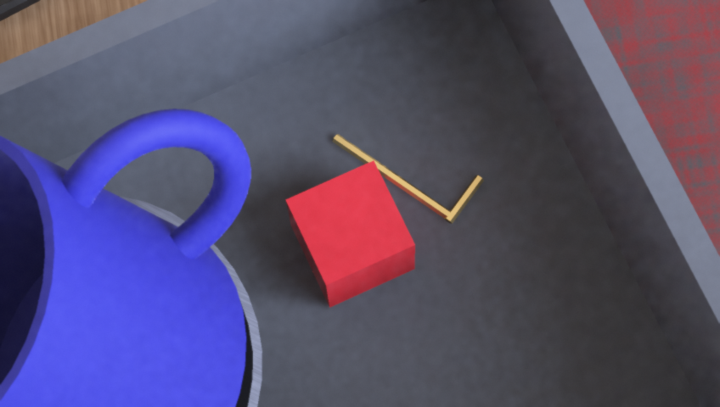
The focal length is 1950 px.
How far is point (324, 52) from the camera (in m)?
0.649
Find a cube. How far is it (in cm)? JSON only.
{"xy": [351, 233], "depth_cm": 60.0}
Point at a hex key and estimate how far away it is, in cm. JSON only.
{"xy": [410, 187], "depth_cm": 63.3}
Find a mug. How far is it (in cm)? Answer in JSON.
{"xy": [119, 276], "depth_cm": 49.7}
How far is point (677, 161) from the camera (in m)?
0.642
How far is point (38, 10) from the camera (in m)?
0.659
